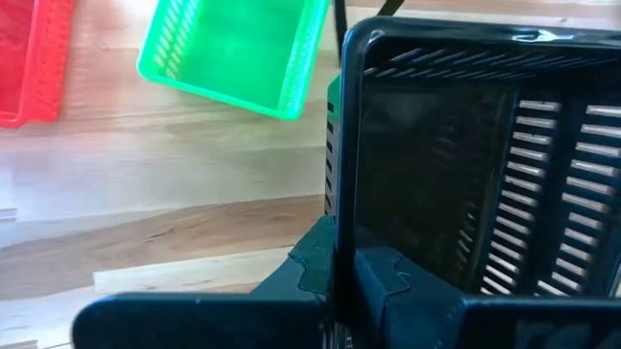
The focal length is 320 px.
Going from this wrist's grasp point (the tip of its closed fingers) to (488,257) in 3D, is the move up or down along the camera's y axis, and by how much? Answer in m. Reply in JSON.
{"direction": "down", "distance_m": 0.024}

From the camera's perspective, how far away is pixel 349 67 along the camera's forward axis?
7.4 cm

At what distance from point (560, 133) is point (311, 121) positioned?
19.1cm

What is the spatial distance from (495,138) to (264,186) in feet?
0.604

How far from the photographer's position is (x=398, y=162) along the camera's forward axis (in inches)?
6.22

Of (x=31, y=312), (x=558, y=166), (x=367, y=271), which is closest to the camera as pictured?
(x=367, y=271)

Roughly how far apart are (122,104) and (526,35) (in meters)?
0.274

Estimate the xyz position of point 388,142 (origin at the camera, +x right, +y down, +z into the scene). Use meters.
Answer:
(0.037, -0.017, 0.155)

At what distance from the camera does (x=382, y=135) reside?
15.4 centimetres

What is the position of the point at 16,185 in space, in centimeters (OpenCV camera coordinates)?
(-22.8, 0.6, 23.9)

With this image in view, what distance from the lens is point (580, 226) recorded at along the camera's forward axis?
13.4cm

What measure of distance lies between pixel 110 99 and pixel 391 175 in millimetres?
233

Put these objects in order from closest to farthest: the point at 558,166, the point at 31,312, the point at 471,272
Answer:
the point at 558,166 → the point at 471,272 → the point at 31,312

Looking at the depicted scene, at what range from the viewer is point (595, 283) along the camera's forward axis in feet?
0.426

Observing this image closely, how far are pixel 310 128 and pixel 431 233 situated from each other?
6.27 inches

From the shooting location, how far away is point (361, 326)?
0.077m

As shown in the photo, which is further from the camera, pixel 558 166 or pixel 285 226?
pixel 285 226

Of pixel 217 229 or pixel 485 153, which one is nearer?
pixel 485 153

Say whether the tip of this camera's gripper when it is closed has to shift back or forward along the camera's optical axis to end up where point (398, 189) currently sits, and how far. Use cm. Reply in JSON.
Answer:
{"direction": "forward", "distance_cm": 5.1}

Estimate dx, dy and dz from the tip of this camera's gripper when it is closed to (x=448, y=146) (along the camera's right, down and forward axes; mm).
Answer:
(59, -34, 49)

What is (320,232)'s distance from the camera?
91 millimetres

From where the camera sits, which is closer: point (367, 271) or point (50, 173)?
point (367, 271)

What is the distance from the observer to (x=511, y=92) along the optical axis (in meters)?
0.154

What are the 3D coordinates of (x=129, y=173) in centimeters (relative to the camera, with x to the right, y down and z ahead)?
(-15.0, -0.3, 25.6)

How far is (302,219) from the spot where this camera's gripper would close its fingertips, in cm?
17.9

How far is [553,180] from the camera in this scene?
0.143 meters

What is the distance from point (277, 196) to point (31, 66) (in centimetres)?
19.1
